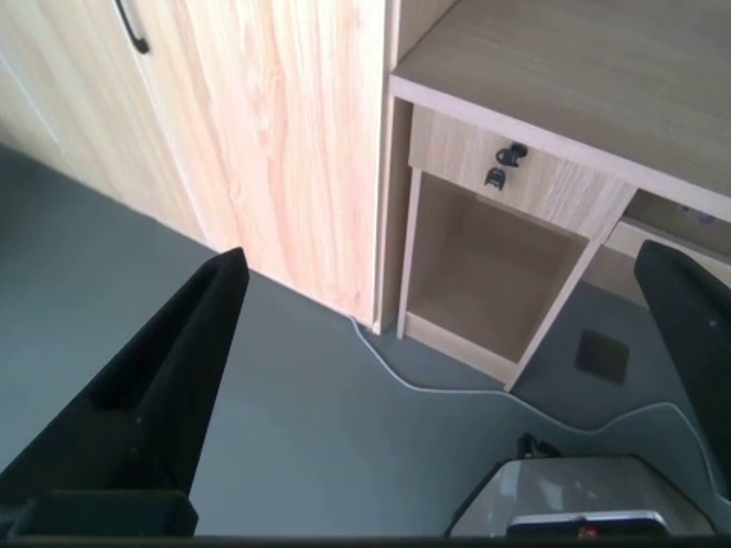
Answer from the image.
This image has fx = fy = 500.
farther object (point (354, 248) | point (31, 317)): point (31, 317)
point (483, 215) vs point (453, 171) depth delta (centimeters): 49.9
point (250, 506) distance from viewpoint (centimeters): 92.4
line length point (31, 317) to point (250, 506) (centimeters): 67.0
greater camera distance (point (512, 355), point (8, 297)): point (8, 297)
